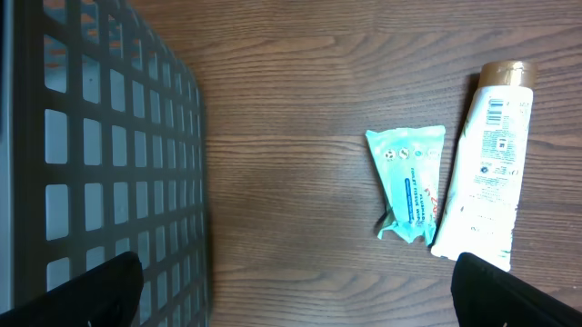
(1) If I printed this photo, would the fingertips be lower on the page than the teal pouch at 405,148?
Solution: Yes
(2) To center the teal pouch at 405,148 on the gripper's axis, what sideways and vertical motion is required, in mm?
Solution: Right 121 mm, then down 51 mm
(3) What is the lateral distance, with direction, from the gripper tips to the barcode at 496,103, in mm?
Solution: Right 204 mm
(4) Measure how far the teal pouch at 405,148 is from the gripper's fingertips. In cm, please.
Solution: Approx. 25.7 cm
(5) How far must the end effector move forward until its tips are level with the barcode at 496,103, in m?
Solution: Approx. 0.220 m
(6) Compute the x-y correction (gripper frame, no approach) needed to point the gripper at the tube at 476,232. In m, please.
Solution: Right 0.192 m, then down 0.126 m
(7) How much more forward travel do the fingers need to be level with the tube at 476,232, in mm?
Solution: Approx. 173 mm
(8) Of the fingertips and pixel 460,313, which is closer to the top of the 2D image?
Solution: The fingertips
